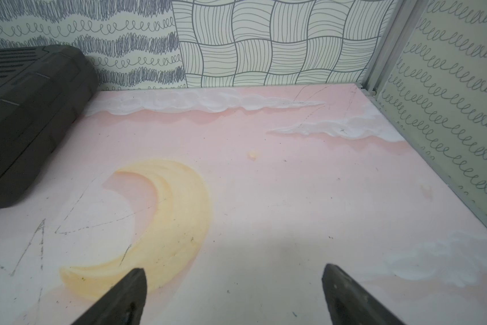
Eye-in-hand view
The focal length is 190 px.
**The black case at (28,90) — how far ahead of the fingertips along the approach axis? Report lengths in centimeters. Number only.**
18.3

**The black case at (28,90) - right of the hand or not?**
Nope

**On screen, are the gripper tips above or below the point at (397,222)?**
Below

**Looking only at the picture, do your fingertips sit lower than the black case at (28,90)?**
Yep

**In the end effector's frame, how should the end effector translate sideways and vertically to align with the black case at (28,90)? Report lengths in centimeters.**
left by 25.1 and up by 6.2

